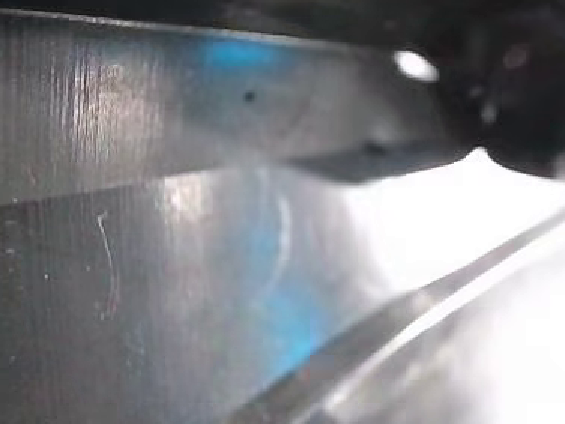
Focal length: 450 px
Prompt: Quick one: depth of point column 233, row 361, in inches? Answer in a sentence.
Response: The estimated depth of point column 233, row 361 from the camera is 3.7 inches.

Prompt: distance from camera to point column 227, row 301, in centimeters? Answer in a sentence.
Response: The range from the camera to point column 227, row 301 is 10.0 centimeters.

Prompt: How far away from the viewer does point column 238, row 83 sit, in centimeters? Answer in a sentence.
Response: Seen from the camera, point column 238, row 83 lies at a depth of 9.4 centimeters.

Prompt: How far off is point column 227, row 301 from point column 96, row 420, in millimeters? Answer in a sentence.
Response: Between point column 96, row 420 and point column 227, row 301, the distance is 32 millimeters.

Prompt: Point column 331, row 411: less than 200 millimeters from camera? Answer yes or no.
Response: yes

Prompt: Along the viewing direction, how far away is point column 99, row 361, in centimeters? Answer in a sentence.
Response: Point column 99, row 361 is at a depth of 7.9 centimeters.

